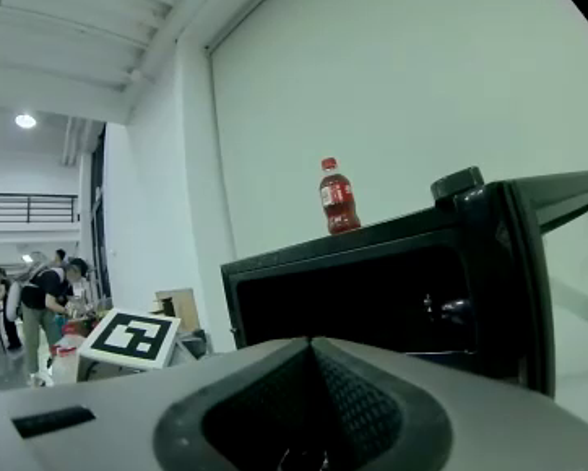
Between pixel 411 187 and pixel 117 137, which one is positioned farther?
pixel 117 137

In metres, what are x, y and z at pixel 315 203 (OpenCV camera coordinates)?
(0.088, -0.127, 0.972)

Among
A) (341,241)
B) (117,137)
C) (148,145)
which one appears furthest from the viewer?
(117,137)

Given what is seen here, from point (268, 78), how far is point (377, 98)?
2.073 feet

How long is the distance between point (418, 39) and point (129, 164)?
2.380 m

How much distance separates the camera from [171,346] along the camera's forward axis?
0.168 metres

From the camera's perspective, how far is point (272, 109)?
1.107m

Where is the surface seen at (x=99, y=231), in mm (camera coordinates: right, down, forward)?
(-3348, -33, 3640)

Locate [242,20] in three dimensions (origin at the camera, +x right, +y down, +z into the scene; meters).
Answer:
(-0.352, -1.399, 1.262)

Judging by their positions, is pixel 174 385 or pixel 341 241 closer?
pixel 174 385

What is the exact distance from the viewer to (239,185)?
1.282 meters

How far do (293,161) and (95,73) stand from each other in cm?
234.4

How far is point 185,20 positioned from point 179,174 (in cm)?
121.4

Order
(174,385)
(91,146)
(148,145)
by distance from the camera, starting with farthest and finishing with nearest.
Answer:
1. (91,146)
2. (148,145)
3. (174,385)

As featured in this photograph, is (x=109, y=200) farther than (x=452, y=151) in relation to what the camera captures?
Yes

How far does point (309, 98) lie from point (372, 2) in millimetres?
499

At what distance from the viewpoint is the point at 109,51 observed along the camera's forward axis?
60.48 inches

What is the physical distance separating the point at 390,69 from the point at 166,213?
4.584 ft

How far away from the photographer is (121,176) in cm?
218.2

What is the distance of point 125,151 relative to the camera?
2086 mm

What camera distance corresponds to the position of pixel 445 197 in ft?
0.512

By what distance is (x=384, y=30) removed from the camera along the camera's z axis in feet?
2.363

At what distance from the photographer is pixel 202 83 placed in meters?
1.427
